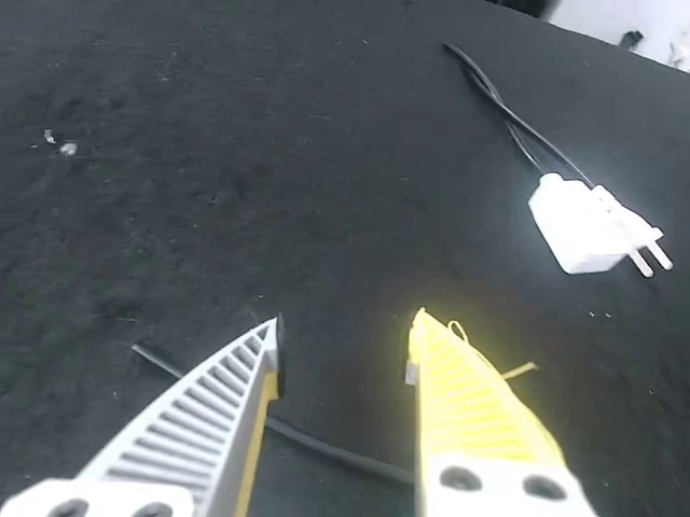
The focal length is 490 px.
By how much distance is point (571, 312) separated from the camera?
23.9 centimetres

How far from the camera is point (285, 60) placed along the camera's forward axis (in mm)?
294

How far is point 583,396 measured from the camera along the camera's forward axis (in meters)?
0.217

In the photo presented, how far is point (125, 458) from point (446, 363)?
63 millimetres

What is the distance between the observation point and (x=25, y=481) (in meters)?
0.156

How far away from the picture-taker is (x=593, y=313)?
0.242m

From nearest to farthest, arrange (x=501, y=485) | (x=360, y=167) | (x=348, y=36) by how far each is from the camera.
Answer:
(x=501, y=485)
(x=360, y=167)
(x=348, y=36)

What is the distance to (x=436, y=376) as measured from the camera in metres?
0.097

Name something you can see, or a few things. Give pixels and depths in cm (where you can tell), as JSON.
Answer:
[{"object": "loose plug", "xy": [625, 226], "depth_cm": 25.2}, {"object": "thin black cable", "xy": [323, 452]}, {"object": "black cloth tabletop", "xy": [216, 162], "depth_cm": 24.0}]

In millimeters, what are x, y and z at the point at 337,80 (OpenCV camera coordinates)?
(3, -103, 295)

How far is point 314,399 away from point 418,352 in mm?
91

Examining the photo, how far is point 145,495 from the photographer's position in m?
0.072

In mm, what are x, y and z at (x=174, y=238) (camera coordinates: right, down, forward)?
(-68, -6, 212)

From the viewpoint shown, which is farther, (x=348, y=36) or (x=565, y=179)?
(x=348, y=36)

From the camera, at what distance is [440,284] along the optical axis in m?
0.231

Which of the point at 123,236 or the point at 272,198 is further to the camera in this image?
the point at 272,198

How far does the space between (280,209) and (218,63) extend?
0.107m

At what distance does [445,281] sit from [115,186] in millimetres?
157
